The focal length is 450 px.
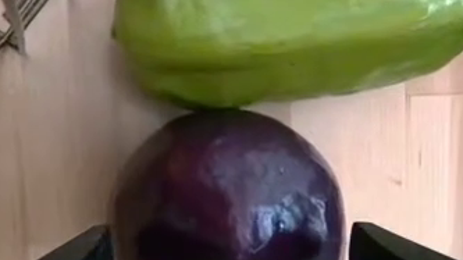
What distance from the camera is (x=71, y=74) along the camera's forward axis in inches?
5.81

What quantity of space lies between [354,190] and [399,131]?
1.17 inches

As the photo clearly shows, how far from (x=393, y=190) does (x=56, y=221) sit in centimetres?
12.8

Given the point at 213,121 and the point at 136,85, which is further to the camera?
the point at 136,85

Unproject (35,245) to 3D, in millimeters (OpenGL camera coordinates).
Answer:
(-66, -39, -143)

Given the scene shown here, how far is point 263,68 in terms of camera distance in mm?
124

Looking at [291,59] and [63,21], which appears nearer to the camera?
[291,59]

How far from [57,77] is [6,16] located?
2.5 cm

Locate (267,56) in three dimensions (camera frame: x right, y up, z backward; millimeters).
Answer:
(9, 19, -121)

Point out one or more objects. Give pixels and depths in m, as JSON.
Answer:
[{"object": "purple onion", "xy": [228, 231], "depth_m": 0.102}, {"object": "pale green vegetable", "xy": [307, 9], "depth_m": 0.121}]

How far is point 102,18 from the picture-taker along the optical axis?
151 millimetres

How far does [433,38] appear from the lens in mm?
136

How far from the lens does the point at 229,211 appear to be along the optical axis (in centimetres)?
10.4

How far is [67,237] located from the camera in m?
0.146

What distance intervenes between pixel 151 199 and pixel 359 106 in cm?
10.1

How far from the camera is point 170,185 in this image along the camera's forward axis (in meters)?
0.107

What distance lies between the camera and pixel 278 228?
0.105 m

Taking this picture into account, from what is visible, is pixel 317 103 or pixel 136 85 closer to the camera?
pixel 136 85
